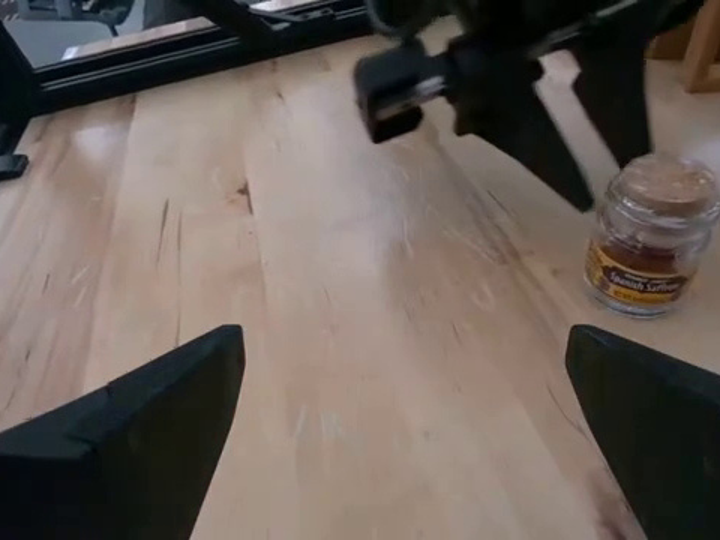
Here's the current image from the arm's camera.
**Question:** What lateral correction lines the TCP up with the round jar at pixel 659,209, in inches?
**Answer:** Right by 3.7 in.

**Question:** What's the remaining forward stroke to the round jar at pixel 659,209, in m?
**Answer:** 0.073 m.

